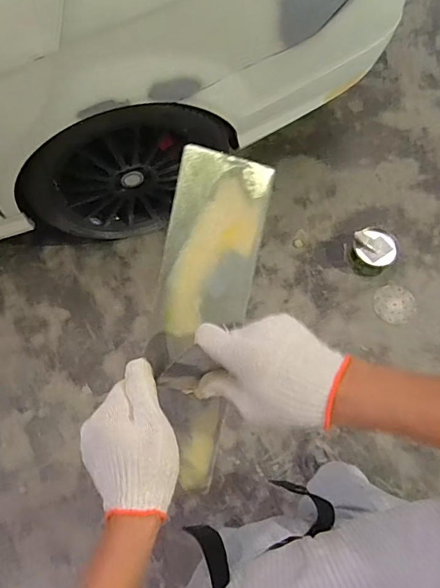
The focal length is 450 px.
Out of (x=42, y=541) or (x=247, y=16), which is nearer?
(x=247, y=16)

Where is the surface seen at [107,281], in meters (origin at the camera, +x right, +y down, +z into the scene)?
(-0.414, -0.050, 1.598)

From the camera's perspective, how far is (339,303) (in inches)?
60.85

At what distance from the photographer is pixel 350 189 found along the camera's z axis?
168.6cm

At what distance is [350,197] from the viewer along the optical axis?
66.24 inches

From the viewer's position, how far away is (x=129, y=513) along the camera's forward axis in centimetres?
36.9

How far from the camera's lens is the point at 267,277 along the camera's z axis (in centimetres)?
159.7

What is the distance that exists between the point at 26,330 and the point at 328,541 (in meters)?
1.357

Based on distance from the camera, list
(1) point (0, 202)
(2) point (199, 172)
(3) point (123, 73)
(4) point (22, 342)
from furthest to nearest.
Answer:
(4) point (22, 342), (1) point (0, 202), (3) point (123, 73), (2) point (199, 172)

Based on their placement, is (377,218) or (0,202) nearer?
(0,202)

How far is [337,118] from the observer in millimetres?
1834

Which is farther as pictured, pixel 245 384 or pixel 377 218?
pixel 377 218

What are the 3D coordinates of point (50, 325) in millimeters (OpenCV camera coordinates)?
(-601, 107, 1551)

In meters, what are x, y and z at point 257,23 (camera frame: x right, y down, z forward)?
(0.088, -0.657, 1.061)

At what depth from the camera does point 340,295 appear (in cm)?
155.6

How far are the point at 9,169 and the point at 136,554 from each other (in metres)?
1.103

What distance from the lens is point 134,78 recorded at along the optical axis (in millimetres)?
1038

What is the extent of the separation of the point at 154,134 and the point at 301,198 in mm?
643

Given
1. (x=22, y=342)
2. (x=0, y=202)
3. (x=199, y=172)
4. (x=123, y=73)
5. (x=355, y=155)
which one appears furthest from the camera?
(x=355, y=155)

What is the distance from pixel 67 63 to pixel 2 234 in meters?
0.668

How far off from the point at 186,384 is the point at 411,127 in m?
1.695

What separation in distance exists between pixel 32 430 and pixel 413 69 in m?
2.031

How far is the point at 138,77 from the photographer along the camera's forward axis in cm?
103.9
